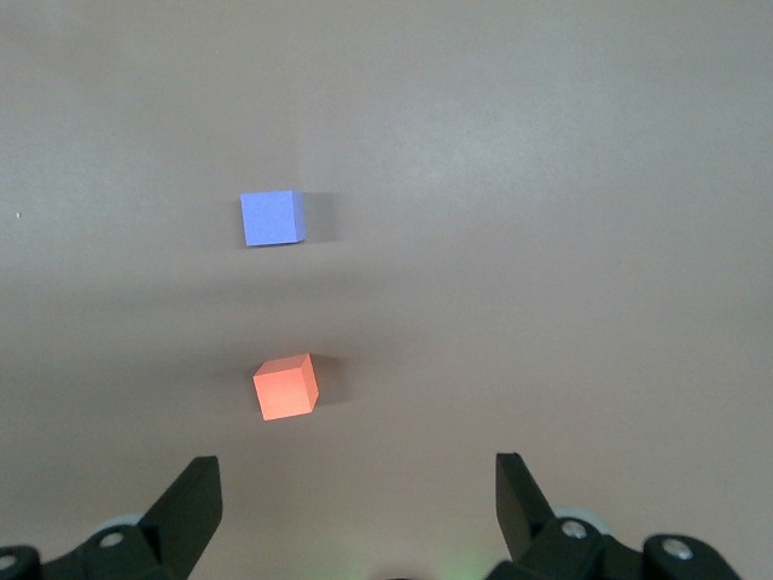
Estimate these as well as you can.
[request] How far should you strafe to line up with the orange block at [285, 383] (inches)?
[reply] 4.5 inches to the left.
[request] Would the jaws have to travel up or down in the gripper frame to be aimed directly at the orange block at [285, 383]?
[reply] Down.
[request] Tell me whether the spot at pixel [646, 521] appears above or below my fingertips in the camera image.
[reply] Below.
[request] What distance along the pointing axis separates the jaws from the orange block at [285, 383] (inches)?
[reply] 16.0 inches.
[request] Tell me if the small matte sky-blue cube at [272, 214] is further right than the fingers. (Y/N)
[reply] N.
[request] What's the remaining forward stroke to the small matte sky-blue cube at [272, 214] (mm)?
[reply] 388 millimeters.
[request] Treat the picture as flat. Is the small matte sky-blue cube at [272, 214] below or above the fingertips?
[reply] Above.
